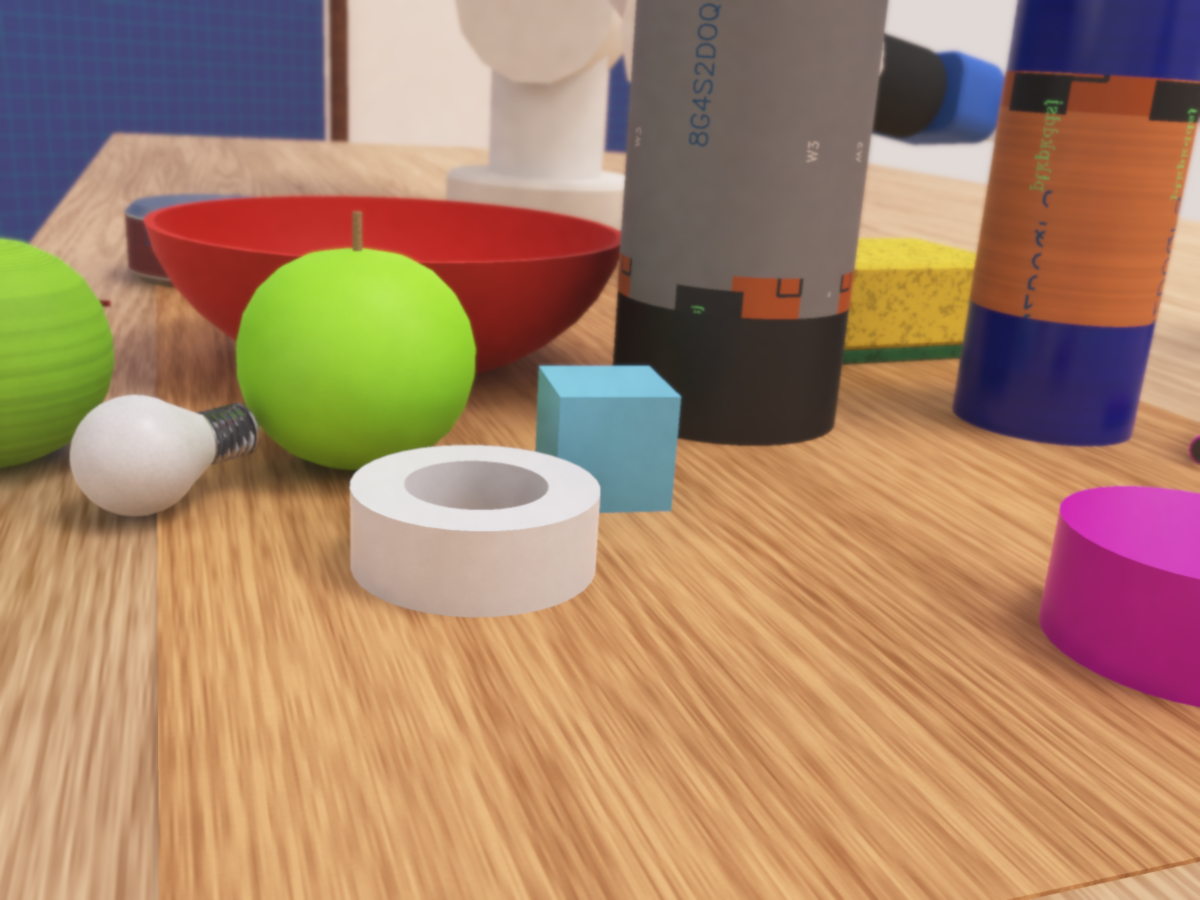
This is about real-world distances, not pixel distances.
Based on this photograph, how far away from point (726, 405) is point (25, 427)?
0.633 feet

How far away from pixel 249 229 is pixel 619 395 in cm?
24.0

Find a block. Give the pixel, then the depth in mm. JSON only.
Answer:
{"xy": [612, 431], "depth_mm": 293}

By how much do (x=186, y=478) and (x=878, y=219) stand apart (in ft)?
2.710

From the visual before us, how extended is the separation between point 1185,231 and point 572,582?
99.7cm

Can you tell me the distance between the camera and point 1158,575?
22.0 centimetres

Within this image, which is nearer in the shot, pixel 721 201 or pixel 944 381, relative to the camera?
pixel 721 201

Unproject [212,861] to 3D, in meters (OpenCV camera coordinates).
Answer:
(-0.054, 0.057, 0.163)

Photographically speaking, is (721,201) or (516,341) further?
(516,341)

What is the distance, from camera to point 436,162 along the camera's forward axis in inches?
50.35

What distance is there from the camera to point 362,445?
0.298 meters

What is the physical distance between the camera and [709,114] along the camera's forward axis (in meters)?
0.334

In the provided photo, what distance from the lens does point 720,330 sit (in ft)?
1.151

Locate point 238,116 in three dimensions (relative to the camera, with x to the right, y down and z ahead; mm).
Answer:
(-920, -849, 2981)

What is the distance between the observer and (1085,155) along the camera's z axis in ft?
1.169

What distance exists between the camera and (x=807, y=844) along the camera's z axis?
0.574 feet

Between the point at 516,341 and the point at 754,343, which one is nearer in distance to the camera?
the point at 754,343

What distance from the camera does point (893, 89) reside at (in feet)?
2.137
